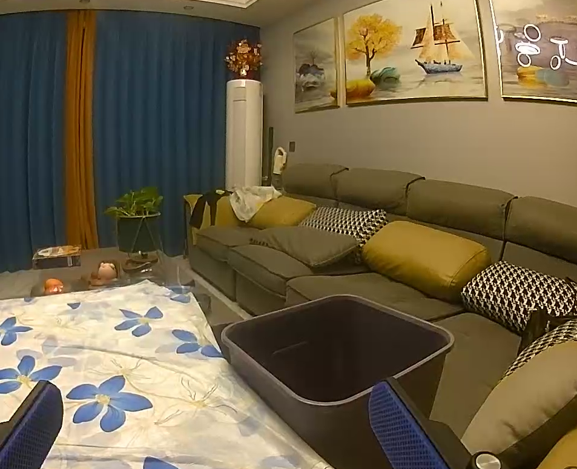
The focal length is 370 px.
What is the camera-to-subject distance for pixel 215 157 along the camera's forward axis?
11.749ft

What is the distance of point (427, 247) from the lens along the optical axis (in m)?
1.720

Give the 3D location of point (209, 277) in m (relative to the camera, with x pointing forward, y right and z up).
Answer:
(2.637, -0.569, -0.306)

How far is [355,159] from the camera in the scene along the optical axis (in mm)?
2742

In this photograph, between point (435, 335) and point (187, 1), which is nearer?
point (435, 335)

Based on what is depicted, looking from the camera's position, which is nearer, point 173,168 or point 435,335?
point 435,335

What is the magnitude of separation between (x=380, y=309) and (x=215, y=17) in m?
3.717

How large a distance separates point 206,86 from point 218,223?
1.491 meters

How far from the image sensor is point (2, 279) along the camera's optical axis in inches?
94.83

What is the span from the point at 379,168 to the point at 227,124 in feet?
5.331

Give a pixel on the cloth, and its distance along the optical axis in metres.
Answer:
(108, 432), 0.280 metres

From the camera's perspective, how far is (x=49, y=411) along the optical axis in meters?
0.074

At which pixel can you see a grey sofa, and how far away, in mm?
(451, 205), 1867 mm

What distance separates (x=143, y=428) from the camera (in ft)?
0.967

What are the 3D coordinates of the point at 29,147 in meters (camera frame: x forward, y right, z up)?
(2.581, -2.143, 0.827)

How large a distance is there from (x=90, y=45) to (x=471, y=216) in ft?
10.690

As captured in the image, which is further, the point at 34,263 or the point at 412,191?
the point at 412,191

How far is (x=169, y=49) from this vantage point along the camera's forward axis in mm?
3161

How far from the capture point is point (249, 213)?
2817mm
